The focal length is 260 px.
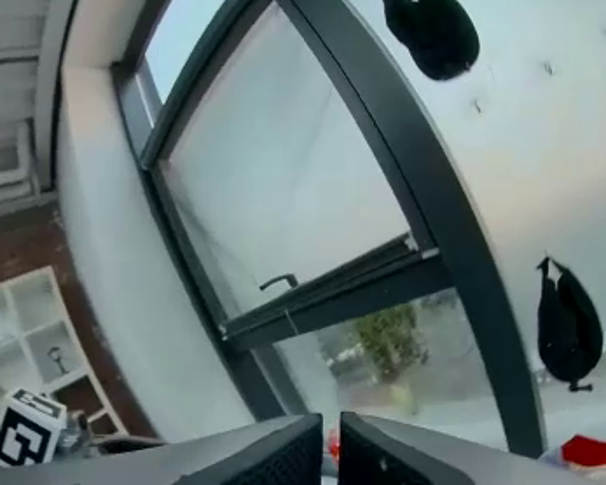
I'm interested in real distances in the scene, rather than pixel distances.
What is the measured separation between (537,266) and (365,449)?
20.57 inches

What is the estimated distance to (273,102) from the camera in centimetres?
64.6

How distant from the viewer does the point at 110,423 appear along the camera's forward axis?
1166 mm

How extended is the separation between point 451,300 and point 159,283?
0.943 meters

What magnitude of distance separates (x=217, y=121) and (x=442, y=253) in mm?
743

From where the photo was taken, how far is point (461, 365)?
1.603 feet

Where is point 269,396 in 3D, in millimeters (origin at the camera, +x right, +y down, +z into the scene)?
(-145, 609, 936)

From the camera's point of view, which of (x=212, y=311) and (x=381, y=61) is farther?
(x=212, y=311)

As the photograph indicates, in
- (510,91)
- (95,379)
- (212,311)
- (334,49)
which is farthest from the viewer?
(95,379)

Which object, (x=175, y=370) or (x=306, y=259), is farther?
(x=175, y=370)

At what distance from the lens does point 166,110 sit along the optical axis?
34.68 inches

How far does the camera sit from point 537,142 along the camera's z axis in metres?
0.356

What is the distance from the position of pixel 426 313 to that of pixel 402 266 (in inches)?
5.18

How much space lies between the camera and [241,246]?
32.60 inches

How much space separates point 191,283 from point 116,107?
36.29 inches

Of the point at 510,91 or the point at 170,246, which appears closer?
the point at 510,91

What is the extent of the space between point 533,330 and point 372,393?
471 millimetres

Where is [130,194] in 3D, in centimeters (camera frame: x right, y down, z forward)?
(-68.9, -20.8, 98.6)

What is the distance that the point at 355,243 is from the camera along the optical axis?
579mm

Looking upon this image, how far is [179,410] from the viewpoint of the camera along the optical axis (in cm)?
75.5

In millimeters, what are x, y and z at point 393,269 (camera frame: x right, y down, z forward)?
(180, 51, 501)

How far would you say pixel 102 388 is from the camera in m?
1.244

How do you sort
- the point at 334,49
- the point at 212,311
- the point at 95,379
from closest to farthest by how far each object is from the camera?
the point at 334,49 → the point at 212,311 → the point at 95,379
